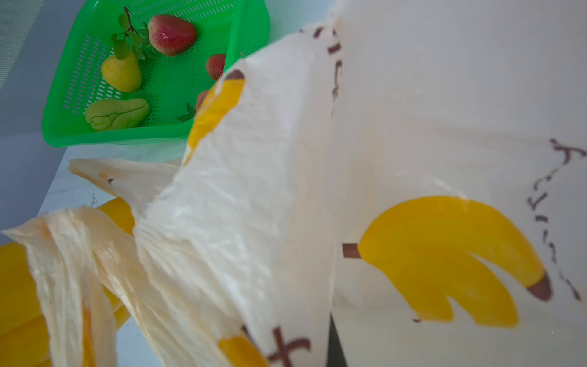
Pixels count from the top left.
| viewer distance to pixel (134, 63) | 45.4 centimeters |
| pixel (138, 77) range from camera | 46.7 centimeters |
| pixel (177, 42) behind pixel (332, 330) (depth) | 35.1 centimeters |
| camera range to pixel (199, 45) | 43.2 centimeters |
